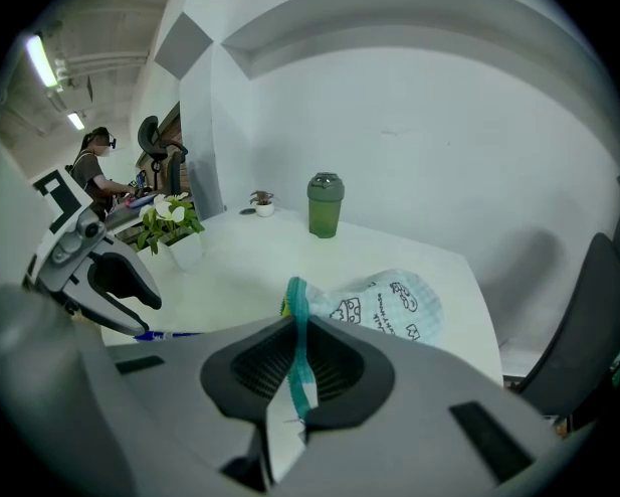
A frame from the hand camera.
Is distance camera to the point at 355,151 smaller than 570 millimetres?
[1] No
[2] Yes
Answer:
[2]
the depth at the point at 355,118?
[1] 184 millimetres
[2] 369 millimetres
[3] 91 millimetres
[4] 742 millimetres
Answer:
[2]
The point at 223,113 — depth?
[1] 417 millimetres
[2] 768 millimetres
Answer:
[1]
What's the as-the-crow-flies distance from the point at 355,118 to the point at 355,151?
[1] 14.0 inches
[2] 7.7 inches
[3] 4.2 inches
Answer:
[3]
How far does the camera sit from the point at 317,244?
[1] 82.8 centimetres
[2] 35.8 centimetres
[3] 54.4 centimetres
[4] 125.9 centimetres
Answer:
[2]
